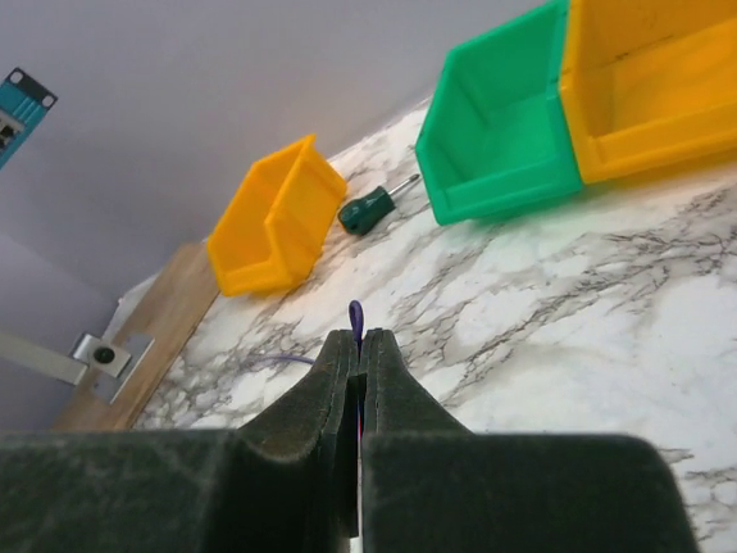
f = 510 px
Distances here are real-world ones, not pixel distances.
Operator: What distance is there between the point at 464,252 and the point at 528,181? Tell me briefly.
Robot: About 84 mm, straight-line.
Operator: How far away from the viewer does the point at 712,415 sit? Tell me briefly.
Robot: Approximately 237 mm.
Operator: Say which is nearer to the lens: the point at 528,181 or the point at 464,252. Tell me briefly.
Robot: the point at 528,181
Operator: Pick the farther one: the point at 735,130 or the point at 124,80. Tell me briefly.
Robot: The point at 124,80, it's more distant.
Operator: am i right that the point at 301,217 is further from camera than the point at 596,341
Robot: yes
